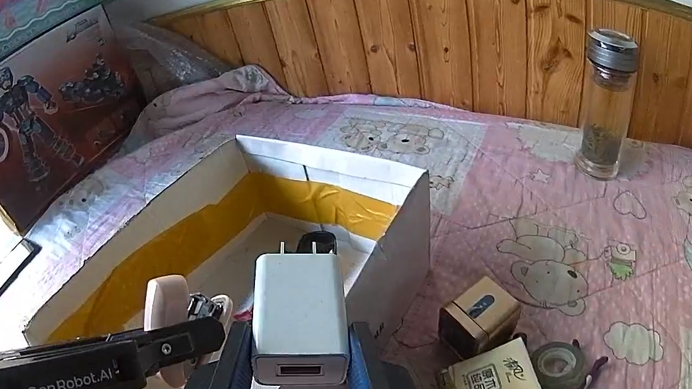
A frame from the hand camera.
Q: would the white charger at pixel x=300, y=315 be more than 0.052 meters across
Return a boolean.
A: false
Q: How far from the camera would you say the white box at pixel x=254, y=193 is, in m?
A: roughly 0.459 meters
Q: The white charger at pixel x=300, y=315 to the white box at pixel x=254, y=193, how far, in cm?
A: roughly 35.2 centimeters
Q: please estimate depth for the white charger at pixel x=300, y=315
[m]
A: roughly 0.118 meters
